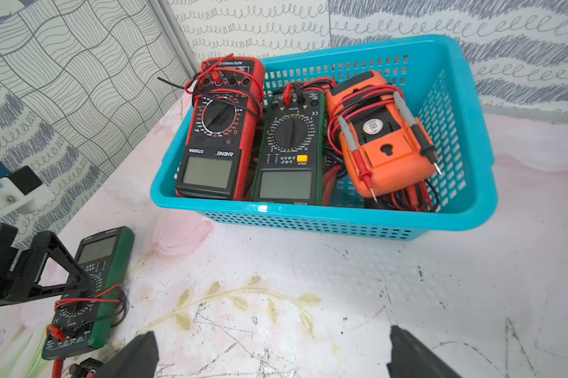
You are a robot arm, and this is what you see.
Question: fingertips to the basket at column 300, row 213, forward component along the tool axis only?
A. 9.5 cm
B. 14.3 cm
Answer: B

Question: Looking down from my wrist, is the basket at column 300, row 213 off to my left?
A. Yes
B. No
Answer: B

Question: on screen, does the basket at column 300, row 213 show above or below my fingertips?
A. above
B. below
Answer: A

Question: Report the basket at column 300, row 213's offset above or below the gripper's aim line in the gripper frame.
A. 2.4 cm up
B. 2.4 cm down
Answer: B

